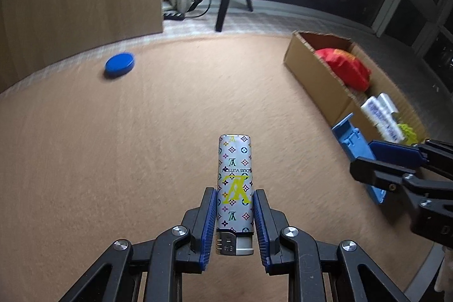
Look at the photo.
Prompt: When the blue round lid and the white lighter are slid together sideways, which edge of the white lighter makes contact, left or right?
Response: left

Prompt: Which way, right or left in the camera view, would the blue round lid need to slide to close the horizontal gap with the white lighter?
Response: right

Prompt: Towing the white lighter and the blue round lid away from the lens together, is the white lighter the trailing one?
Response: yes

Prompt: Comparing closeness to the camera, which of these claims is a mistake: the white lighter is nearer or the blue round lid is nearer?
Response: the blue round lid is nearer

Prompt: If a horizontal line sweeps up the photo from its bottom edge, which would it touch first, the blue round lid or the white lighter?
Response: the white lighter

